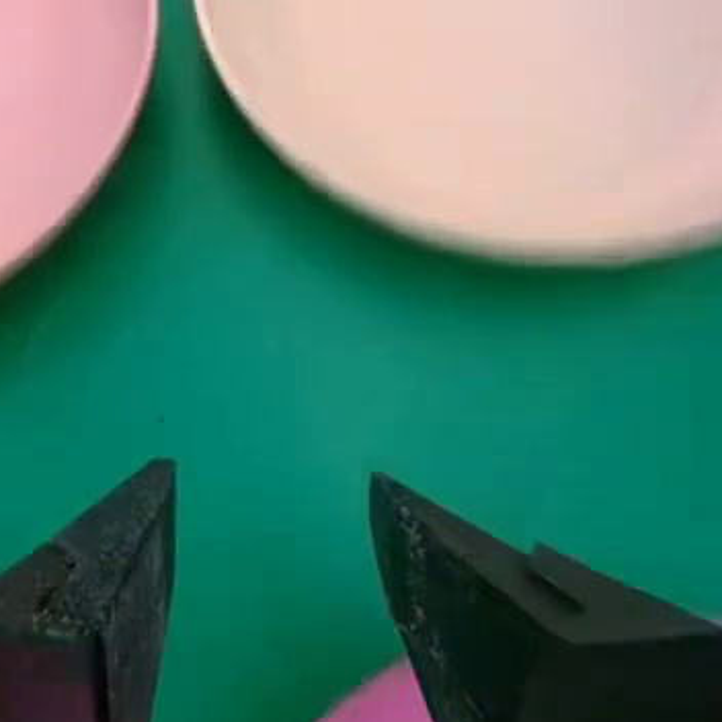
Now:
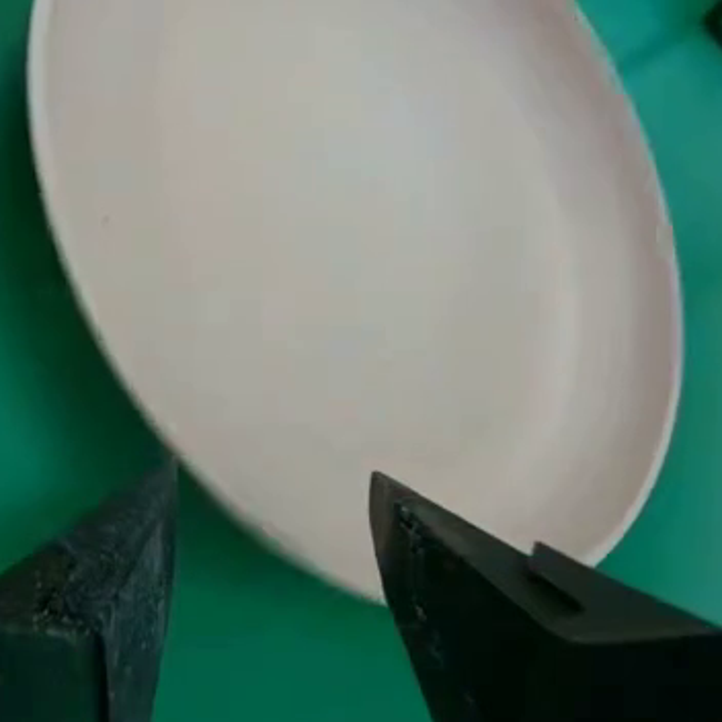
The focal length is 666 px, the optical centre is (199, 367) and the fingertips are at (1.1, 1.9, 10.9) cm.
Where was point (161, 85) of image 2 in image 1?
[310, 12]
